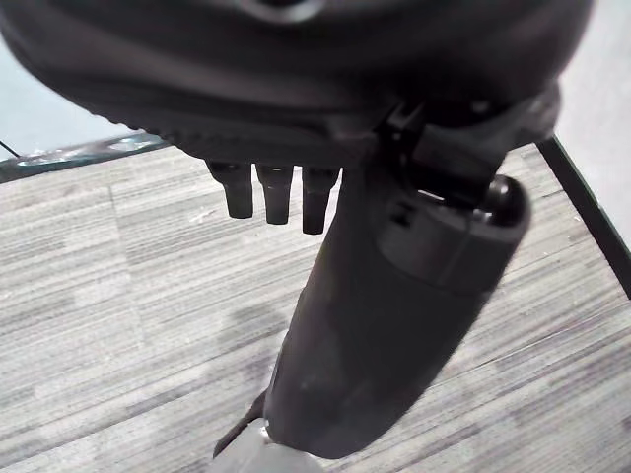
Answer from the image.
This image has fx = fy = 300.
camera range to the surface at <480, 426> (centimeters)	60
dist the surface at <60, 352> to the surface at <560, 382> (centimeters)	101
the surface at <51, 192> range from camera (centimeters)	62
